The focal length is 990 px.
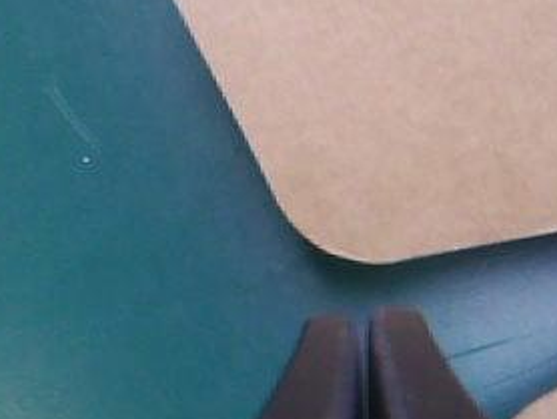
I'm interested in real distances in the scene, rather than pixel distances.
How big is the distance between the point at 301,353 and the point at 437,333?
10.8cm

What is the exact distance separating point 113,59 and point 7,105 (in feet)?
0.085

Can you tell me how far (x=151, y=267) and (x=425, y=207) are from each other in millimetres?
61

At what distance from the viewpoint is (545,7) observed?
0.703 ft

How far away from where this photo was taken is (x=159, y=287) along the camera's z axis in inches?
8.57

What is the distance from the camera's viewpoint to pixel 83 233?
222mm

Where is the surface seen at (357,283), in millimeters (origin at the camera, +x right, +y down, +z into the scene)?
(17, 16, 213)

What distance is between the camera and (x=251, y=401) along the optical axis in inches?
8.33

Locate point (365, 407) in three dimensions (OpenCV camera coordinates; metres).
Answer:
(0.009, 0.020, 0.101)

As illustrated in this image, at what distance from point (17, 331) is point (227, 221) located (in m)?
0.050

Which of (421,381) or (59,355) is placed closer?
(421,381)

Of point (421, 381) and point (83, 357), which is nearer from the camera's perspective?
point (421, 381)

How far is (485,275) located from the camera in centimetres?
20.9

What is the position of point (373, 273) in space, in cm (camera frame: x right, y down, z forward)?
(2.0, 1.4, 21.3)

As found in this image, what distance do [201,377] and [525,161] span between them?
0.083 meters

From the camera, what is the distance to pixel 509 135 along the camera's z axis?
0.211 m

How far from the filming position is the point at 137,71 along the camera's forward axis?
226mm

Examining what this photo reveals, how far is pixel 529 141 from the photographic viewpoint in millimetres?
210

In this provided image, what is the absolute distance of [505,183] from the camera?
209 millimetres

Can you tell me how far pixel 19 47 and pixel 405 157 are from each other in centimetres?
9.2

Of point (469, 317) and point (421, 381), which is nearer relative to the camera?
point (421, 381)
